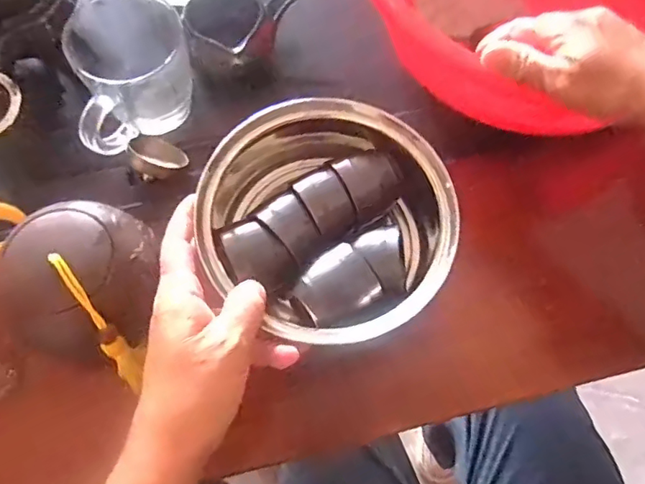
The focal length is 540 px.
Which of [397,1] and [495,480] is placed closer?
[397,1]

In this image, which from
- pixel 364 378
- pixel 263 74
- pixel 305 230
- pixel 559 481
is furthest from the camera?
pixel 559 481

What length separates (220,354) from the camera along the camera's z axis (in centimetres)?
27.8

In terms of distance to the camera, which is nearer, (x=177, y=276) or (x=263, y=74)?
(x=177, y=276)

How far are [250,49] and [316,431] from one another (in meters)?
0.334

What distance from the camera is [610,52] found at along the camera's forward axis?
0.323m

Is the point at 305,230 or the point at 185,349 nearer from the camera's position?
the point at 185,349

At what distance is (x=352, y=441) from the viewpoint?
1.416 ft

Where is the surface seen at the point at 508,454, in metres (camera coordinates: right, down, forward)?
(0.195, 0.222, 0.575)

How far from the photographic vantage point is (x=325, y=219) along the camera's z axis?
35.6 centimetres

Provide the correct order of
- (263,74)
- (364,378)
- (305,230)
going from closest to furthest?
(305,230) < (364,378) < (263,74)

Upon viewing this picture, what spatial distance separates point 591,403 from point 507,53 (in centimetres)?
98.8

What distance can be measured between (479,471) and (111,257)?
451 mm

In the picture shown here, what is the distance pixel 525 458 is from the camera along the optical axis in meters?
0.568

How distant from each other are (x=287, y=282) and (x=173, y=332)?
0.085 meters

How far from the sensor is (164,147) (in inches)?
18.49

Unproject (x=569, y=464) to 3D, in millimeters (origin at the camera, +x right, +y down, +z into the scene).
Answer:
(252, 228, 562)

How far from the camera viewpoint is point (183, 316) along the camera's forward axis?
0.290 metres

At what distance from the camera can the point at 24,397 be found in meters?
0.483

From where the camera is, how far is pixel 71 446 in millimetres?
516

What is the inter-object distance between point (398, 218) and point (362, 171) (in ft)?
0.201

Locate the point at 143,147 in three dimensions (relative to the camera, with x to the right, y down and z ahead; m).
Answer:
(-0.154, -0.081, 0.464)

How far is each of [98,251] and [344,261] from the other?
0.154 metres
